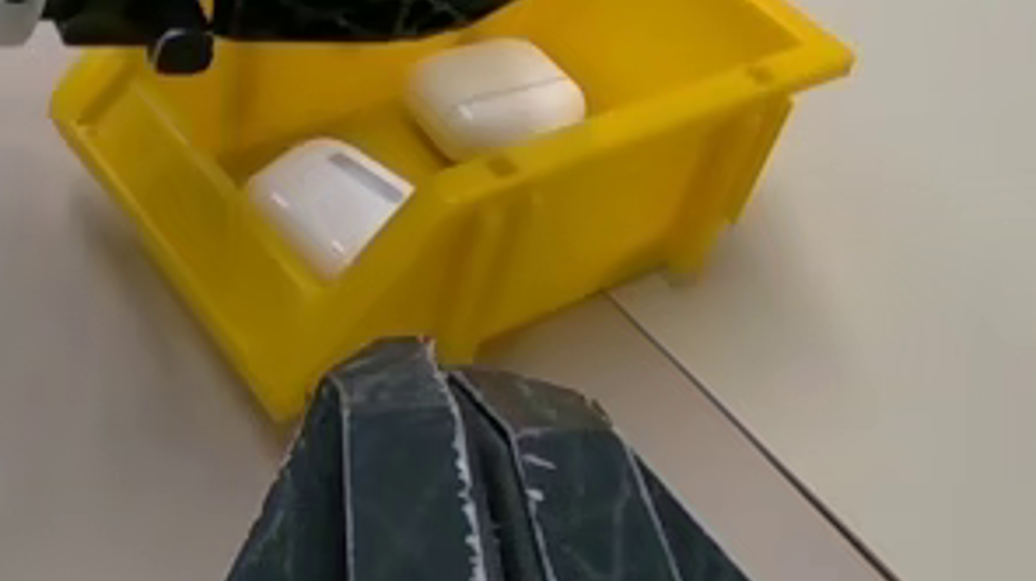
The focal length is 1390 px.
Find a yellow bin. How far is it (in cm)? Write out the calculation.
Location: (614, 218)
Edge pixels: (155, 256), (785, 3)
Apparent size = sqrt((785 - 155)**2 + (256 - 3)**2) = 679 px
Physical size ~ 17.6 cm
Distance = focal length * physical size / apparent size = 1390 * 17.6 / 679 = 36.0 cm
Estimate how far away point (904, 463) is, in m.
0.370
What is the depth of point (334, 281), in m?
0.305
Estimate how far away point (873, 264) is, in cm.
42.8
